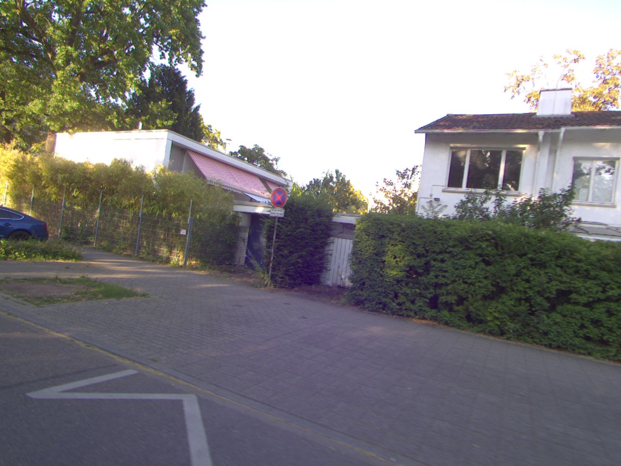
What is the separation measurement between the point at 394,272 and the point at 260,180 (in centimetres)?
2047

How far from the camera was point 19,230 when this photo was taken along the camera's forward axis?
1287 centimetres

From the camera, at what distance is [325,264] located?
13.7m

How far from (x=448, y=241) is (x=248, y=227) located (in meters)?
8.89

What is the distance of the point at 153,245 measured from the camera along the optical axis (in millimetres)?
15075

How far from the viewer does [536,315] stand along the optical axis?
28.6 ft

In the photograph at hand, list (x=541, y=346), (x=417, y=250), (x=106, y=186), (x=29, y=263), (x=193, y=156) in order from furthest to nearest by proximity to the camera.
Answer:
(x=193, y=156), (x=106, y=186), (x=29, y=263), (x=417, y=250), (x=541, y=346)

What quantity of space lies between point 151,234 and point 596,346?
14125 mm

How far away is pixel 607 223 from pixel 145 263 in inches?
609

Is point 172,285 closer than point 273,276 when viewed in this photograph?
Yes

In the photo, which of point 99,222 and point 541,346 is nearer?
point 541,346

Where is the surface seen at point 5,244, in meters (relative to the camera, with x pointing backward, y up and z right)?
(-10.78, -0.30, -8.24)

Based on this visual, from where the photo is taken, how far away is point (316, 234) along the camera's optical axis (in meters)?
12.7

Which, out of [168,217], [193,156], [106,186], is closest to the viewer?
[168,217]

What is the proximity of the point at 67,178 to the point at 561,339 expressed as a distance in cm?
1831

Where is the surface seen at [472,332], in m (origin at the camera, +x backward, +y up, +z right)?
(-8.41, -2.15, 3.64)

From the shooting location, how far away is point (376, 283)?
9.46 metres

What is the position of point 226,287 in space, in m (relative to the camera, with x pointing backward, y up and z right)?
(-10.53, -1.45, -2.27)

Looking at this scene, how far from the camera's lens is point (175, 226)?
14.2 metres

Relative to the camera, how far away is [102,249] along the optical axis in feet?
51.3

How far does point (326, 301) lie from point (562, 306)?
5490 mm

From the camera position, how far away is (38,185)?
717 inches
